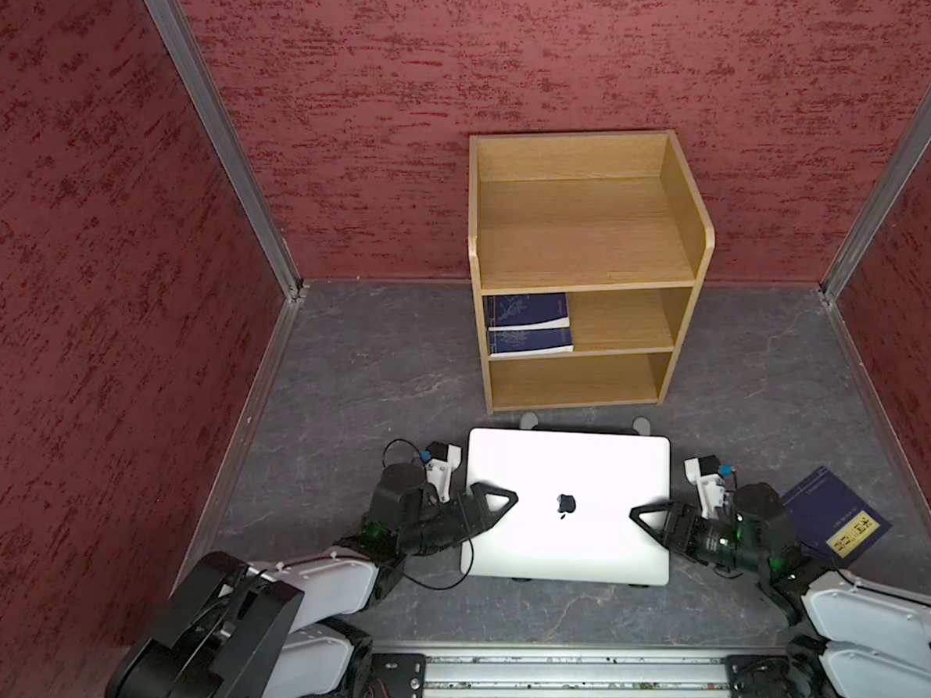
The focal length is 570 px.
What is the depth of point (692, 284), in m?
0.797
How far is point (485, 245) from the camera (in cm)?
83.5
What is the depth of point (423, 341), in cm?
113.8
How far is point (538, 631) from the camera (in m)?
0.802
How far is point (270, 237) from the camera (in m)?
1.154
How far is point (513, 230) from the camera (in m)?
0.854
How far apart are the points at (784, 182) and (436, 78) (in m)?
0.662
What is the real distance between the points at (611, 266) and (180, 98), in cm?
73.2
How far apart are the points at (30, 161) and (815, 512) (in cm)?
115.5
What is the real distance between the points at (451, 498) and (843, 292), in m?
0.972
